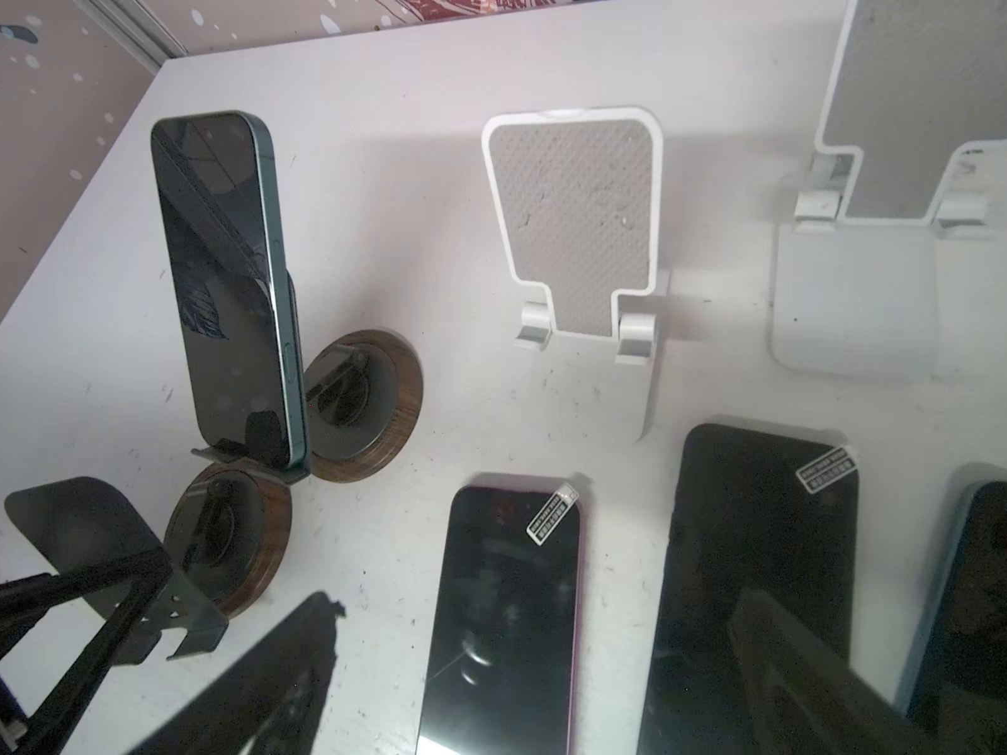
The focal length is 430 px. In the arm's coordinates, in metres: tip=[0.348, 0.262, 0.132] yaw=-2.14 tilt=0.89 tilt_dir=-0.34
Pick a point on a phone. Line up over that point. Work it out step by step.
Phone: at (211, 153)
Where the gripper would land: (602, 584)
Offset right in the image ≈ -0.137 m
Offset up in the image ≈ 0.156 m
Image right, in the arm's axes = (cos(yaw), sin(yaw)) = (cos(-2.14), sin(-2.14)) = (-0.539, -0.842)
Image up, in the arm's axes = (-sin(yaw), cos(yaw)) = (0.842, -0.539)
Move = offset right × image right + offset up × image up = -0.137 × (-0.539, -0.842) + 0.156 × (0.842, -0.539) = (0.205, 0.031) m
Target = tip + move = (0.348, 0.262) + (0.205, 0.031) = (0.553, 0.293) m
Distance to move = √(0.205² + 0.031²) = 0.207 m
Lined up already (within 0.02 m)? 0.207 ≥ 0.02, so no
